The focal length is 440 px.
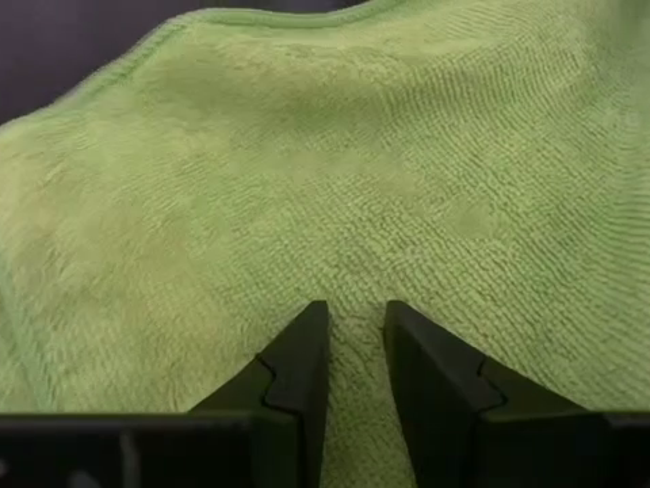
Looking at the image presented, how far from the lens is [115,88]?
0.479 ft

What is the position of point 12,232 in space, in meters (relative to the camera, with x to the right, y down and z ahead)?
(-0.092, -0.003, 0.126)

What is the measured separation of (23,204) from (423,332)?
12.2cm

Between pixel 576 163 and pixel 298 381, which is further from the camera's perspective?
pixel 576 163

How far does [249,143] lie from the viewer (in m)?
0.145

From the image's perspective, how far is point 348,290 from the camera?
12.8 cm

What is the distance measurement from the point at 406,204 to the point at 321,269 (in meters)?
0.033

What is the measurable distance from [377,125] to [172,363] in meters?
0.097

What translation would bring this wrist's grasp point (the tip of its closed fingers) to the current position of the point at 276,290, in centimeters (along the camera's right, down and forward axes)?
(-2.3, -0.6, 2.0)

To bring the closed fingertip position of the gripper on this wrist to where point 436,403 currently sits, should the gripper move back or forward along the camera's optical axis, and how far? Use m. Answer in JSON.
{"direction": "back", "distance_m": 0.036}

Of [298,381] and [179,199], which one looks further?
[179,199]

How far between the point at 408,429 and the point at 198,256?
0.259 feet

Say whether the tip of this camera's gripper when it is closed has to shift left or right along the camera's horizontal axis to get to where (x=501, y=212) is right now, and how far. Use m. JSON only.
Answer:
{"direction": "right", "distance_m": 0.045}

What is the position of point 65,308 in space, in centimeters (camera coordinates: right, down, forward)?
(-7.4, 1.8, 12.4)

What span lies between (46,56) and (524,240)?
0.172m

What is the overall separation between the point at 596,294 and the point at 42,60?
0.194 metres

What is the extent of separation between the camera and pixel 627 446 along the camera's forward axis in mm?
36

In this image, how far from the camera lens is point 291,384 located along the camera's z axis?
0.065m

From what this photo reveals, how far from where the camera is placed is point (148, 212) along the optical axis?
0.446ft

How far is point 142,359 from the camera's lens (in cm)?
12.3

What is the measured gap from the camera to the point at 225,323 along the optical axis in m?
0.128

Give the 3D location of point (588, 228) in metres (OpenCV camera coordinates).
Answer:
(0.077, -0.005, 0.129)

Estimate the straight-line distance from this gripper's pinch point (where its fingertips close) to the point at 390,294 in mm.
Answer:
21

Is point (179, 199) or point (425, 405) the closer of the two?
point (425, 405)

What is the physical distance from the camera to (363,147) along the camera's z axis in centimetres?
14.2
